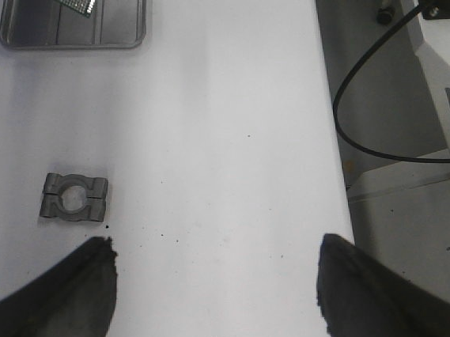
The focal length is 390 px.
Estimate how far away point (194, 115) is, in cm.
37.4
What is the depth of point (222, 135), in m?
0.367
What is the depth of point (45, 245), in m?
0.332
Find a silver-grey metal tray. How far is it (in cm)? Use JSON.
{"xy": [32, 24], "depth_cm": 40.4}
